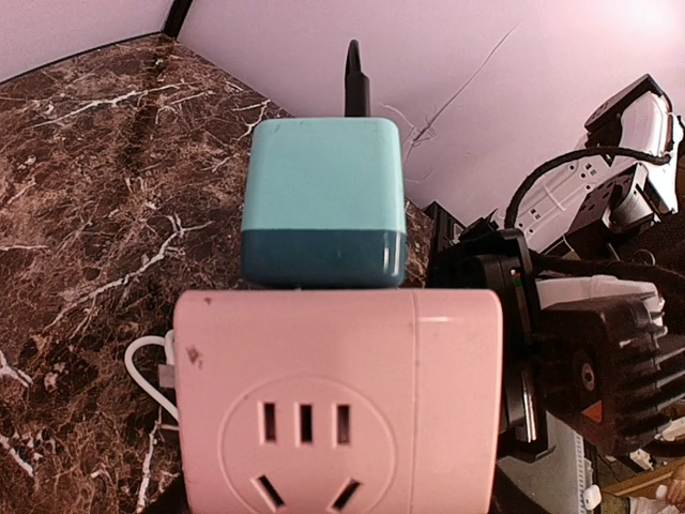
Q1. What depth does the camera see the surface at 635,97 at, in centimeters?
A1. Close to 28.1 cm.

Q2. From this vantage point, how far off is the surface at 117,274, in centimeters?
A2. That's 31.3 cm.

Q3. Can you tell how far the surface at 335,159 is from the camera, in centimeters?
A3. It's about 8.9 cm away.

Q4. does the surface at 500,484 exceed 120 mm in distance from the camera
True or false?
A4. false

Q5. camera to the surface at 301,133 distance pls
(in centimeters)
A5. It's 9.1 cm away.

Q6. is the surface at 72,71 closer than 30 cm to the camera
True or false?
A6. false

